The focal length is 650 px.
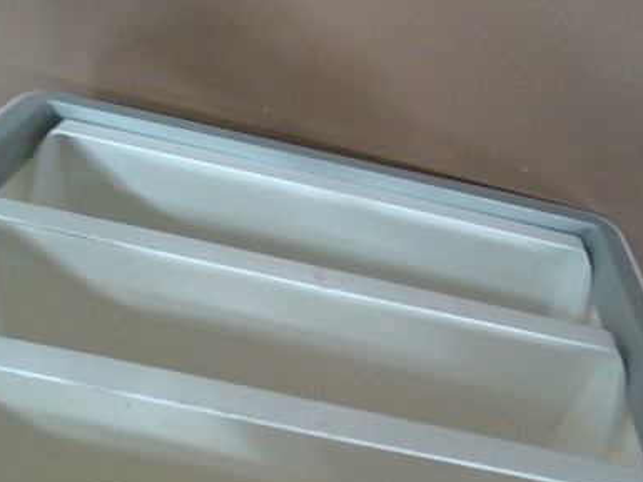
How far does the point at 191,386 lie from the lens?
0.196 m

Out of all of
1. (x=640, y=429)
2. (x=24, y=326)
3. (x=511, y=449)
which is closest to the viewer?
(x=511, y=449)

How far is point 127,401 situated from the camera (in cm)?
19.3

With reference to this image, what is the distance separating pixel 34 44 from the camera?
0.314 m

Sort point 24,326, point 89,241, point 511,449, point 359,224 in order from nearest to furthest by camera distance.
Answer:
point 511,449 → point 89,241 → point 24,326 → point 359,224

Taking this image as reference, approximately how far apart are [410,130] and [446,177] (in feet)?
0.099

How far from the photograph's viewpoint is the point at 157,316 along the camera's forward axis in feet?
0.877

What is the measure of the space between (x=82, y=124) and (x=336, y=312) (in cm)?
15.2

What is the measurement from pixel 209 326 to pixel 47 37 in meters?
0.157

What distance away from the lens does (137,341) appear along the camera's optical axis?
0.275 m

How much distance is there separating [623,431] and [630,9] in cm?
16.7

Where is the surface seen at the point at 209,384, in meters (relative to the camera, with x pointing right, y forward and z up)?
(-0.034, 0.197, -0.044)

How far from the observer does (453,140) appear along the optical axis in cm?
30.3

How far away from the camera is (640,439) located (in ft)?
0.716

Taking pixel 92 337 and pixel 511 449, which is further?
pixel 92 337

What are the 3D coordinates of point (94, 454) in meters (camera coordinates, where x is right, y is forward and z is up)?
(-0.074, 0.210, -0.070)

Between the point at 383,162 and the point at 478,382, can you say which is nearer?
the point at 478,382

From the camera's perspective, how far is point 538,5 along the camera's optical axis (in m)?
0.264

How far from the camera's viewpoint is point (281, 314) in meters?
0.257

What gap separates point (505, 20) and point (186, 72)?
0.144 m

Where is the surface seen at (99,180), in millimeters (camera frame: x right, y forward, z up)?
(-103, 310, 27)

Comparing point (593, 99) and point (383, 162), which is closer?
point (593, 99)

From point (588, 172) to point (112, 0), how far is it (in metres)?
0.228
